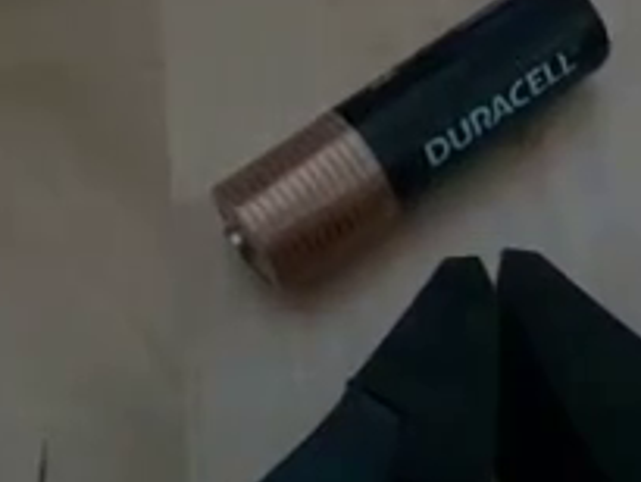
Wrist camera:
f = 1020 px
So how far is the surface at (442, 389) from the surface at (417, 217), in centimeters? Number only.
4.6
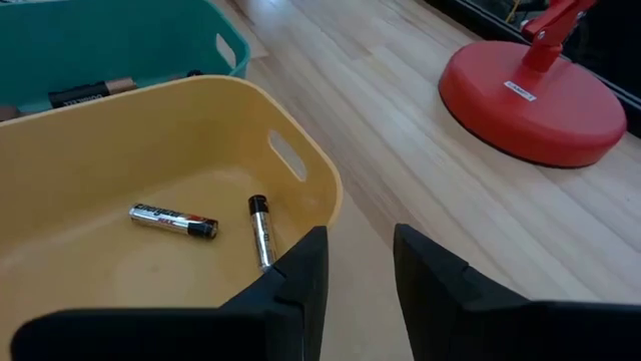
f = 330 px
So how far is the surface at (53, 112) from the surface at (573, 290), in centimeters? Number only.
26.8
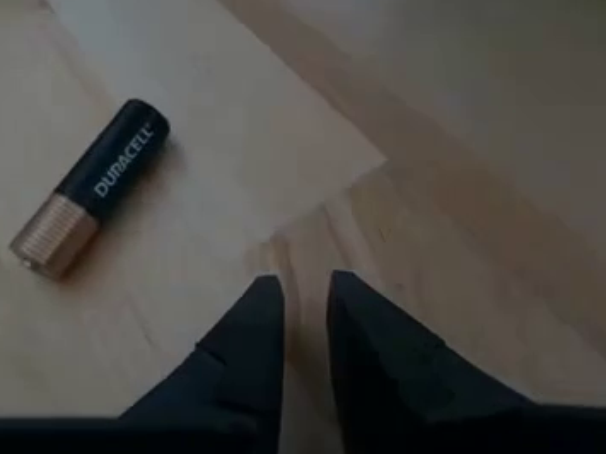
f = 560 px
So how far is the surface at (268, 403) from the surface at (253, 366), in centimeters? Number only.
0.5
